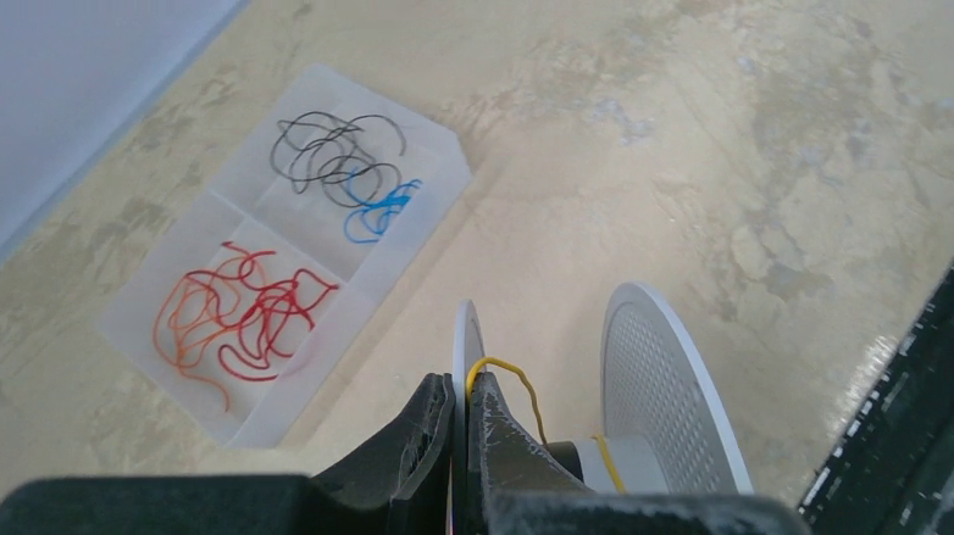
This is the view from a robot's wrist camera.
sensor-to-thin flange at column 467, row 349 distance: 0.157 metres.
